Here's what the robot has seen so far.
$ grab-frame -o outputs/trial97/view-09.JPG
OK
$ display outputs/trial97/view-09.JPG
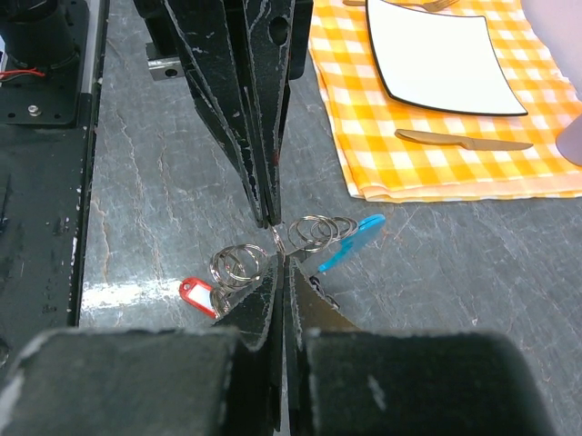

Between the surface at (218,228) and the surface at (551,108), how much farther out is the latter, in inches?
7.7
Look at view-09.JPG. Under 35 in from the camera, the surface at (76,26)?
yep
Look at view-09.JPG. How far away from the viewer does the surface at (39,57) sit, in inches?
14.2
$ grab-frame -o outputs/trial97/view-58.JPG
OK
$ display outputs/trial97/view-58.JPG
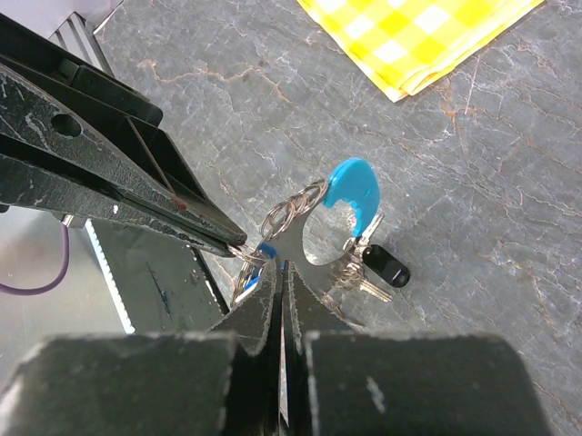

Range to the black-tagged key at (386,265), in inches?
12.4
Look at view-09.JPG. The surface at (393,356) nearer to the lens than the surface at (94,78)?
yep
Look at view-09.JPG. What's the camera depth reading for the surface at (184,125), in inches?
15.5
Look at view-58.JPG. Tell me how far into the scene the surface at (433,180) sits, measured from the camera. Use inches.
12.9
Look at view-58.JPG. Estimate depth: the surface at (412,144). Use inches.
13.4
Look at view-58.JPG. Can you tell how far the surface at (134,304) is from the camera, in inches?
16.8
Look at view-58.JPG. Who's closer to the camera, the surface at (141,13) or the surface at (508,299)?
surface at (508,299)
